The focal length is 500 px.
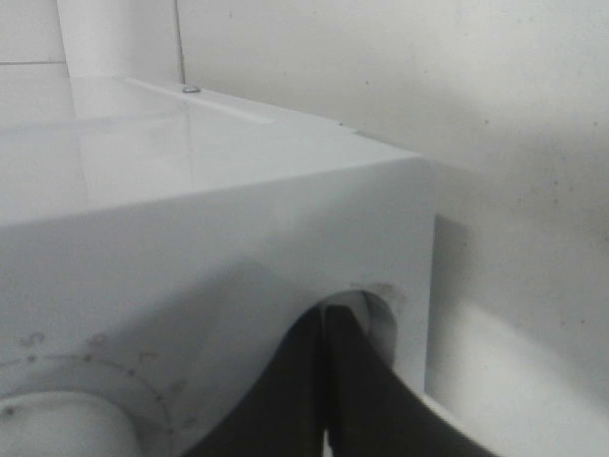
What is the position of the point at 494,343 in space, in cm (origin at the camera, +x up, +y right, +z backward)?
(-3.0, 5.0, -13.3)

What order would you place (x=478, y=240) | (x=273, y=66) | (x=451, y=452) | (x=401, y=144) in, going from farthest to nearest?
(x=273, y=66) > (x=401, y=144) > (x=478, y=240) > (x=451, y=452)

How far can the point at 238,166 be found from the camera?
107mm

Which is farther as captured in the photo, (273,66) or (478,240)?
(273,66)

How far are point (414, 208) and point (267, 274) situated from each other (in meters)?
0.038

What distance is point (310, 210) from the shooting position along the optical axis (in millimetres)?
100

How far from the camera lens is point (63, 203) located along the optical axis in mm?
84

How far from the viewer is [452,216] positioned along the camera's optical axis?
0.139m

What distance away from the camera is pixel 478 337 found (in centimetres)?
13.7

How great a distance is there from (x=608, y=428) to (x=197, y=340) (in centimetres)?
8.9

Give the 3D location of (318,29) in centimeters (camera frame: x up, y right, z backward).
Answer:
(7.4, 0.5, -18.5)

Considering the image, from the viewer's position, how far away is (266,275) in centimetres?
9.8

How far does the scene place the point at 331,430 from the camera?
94mm

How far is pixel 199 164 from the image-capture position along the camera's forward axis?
0.109m

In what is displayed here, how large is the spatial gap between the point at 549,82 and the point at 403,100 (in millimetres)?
48

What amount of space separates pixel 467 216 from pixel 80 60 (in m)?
0.666

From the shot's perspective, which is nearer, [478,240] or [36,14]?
[478,240]

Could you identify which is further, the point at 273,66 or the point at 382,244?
the point at 273,66

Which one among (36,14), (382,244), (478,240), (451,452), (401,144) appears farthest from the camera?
(36,14)

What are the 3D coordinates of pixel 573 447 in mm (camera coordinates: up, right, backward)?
(-50, 62, -117)

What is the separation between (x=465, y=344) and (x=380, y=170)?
6.3 cm

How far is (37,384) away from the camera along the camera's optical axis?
0.081 metres
